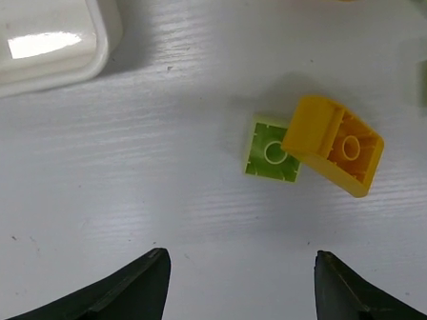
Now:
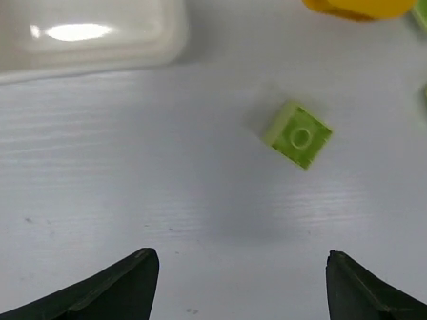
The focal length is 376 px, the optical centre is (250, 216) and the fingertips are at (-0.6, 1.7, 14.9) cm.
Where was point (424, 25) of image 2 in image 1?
out of view
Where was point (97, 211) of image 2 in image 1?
[78, 227]
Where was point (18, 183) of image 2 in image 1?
out of view
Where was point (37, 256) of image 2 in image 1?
[27, 272]
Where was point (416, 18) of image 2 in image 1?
out of view
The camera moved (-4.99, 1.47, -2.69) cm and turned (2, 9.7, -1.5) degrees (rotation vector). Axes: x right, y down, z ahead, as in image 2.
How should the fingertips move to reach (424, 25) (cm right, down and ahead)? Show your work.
Same point in image 1: out of view, so can't triangulate
Depth ≈ 22.2 cm
Right of the camera ≈ 10.4 cm
Down from the camera ≈ -11.5 cm
From the fingertips = (right, down, depth) - fingertips = (10.4, -11.5, 22.2) - (-0.6, 1.7, 14.9) = (11.0, -13.2, 7.3) cm
Would closing now pinch that exact spot? no
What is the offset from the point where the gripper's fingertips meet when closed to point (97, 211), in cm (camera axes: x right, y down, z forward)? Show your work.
Same point in image 1: (78, 227)
Lens distortion: small
Without the rotation = (78, 227) rotated by (-2, -9.7, 1.5) degrees = (-7, 236)
Parallax in x = -7 - 97 = -104 px
Pixels from centre = -7 - 250 = -257 px
Depth = (focal length × move right - pixels from centre × move ahead) / parallax = (376 × (-4.99) - (-257) × (-2.69)) / (-104) = (-1876.24 - 691.33) / (-104) = -2567.57 / (-104) = 24.7 cm
Right of the camera = (x - centre x) × depth / focal length = (97 - 250) × 24.7 / 376 = -10.1 cm
Down from the camera = (y - centre y) × depth / focal length = (211 - 216) × 24.7 / 376 = -0.3 cm
From the fingertips = (right, down, depth) - fingertips = (-10.1, -0.3, 24.7) - (-0.6, 1.7, 14.9) = (-9.5, -2.0, 9.8) cm
Would closing now pinch that exact spot? no
